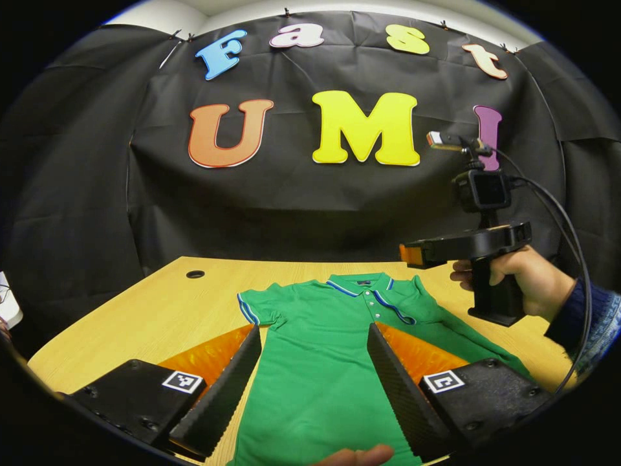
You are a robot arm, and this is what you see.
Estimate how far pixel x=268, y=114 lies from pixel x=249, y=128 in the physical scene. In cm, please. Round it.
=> 7 cm
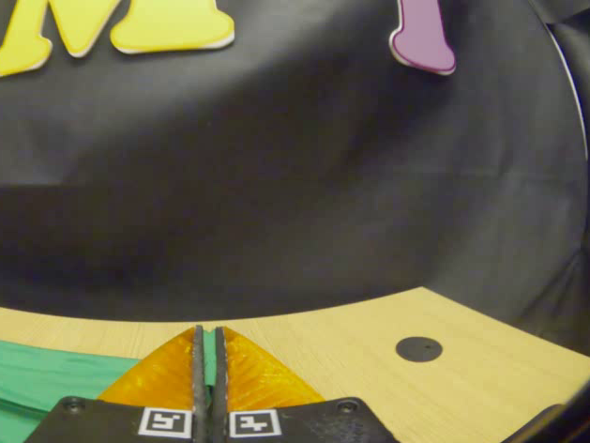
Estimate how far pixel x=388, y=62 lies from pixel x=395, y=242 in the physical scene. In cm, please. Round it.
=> 27 cm
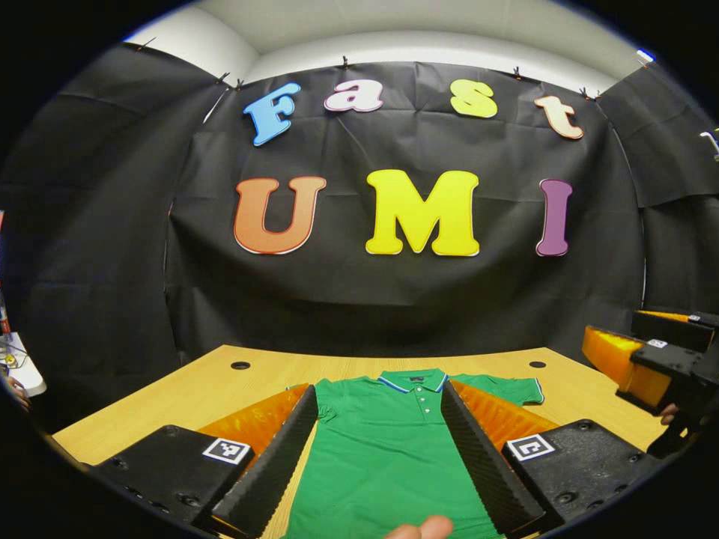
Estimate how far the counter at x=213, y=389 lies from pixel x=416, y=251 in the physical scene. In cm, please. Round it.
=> 58 cm
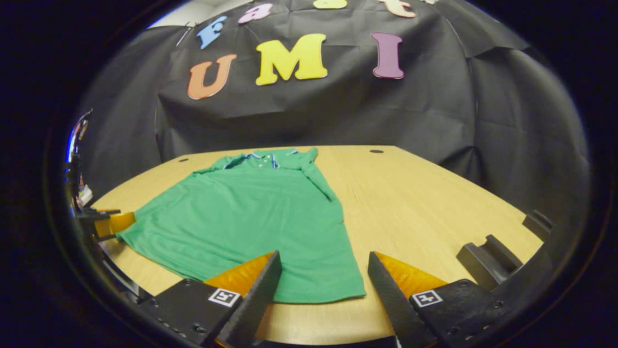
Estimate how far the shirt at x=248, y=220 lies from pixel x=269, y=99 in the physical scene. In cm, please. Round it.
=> 68 cm
